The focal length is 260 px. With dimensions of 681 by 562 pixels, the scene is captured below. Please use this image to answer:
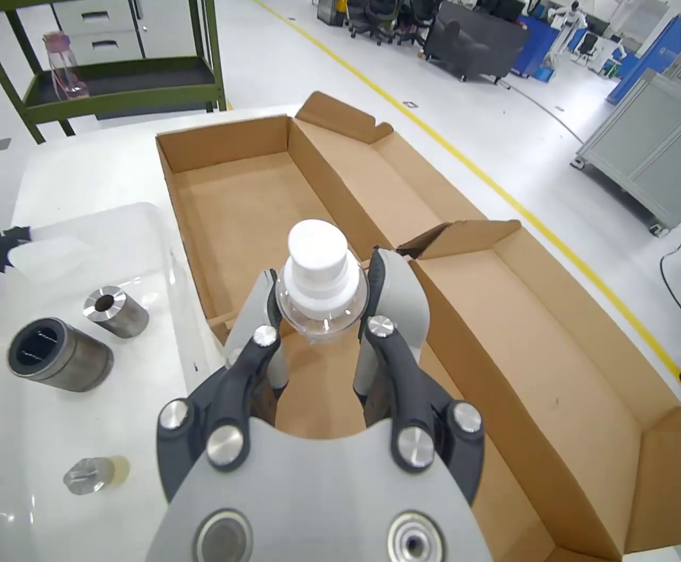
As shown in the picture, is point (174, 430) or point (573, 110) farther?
point (573, 110)

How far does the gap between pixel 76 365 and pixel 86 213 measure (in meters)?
0.255

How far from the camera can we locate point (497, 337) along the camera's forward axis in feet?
0.853

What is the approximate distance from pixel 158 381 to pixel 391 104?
239.4cm

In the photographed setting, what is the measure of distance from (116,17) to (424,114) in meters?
2.032

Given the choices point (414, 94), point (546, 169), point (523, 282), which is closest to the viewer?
point (523, 282)

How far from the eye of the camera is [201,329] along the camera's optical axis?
0.278 m

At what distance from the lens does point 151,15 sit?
1.200 m

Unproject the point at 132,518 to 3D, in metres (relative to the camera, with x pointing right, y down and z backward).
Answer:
(-0.169, 0.209, -0.193)

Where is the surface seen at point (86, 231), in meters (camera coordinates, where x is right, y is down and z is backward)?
(-0.240, -0.039, -0.237)

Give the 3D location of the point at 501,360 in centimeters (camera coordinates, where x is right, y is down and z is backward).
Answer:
(16.3, 8.7, -24.0)

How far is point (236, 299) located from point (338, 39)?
3.771m

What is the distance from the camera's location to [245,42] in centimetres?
237.7

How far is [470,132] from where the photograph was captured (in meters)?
1.939

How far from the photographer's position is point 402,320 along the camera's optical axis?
0.327ft

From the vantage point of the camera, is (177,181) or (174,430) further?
(177,181)

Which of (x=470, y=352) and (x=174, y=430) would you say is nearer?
(x=174, y=430)

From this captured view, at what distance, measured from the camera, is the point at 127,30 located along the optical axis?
1183 mm

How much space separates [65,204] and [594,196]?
8.893ft

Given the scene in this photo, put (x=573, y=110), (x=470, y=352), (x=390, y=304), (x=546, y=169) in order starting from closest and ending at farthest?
(x=390, y=304) < (x=470, y=352) < (x=546, y=169) < (x=573, y=110)

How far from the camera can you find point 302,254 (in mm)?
83

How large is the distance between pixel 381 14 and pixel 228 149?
3.941 meters

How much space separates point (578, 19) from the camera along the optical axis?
11.098 feet
